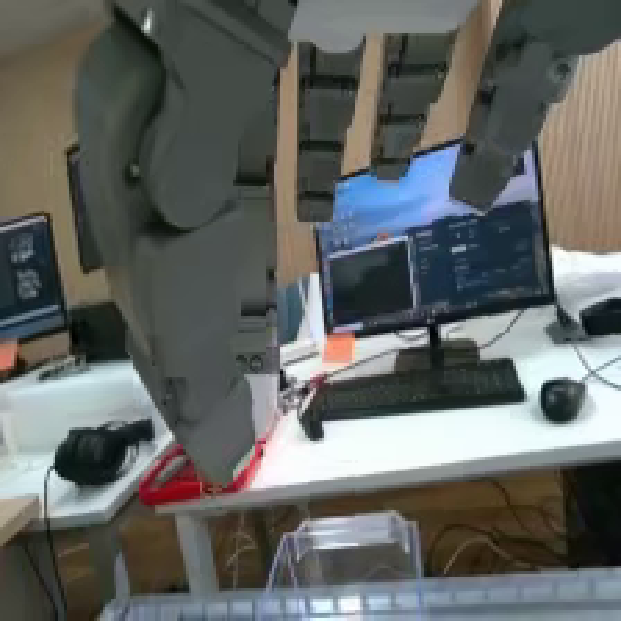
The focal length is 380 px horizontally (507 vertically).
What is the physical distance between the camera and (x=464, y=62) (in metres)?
2.18

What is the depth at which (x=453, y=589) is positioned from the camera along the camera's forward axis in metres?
0.30

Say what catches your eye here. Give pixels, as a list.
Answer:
- clear container (347, 561)

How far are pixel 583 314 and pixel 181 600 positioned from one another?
908 mm

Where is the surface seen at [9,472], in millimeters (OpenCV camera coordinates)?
(-766, 310, 947)

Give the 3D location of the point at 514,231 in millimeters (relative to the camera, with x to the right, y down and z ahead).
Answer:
(445, -131, 842)

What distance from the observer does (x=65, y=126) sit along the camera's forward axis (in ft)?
8.45

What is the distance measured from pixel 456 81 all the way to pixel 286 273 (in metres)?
1.35

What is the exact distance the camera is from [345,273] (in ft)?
3.22

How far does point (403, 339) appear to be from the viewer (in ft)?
3.73

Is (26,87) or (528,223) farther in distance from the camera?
(26,87)

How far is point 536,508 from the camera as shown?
152.5 centimetres

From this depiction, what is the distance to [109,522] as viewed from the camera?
0.71 metres

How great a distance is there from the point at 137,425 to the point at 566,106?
2420mm

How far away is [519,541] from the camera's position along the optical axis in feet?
4.62

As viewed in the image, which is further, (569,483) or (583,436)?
(569,483)

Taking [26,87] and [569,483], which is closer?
[569,483]

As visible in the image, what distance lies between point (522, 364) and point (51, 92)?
307.9cm
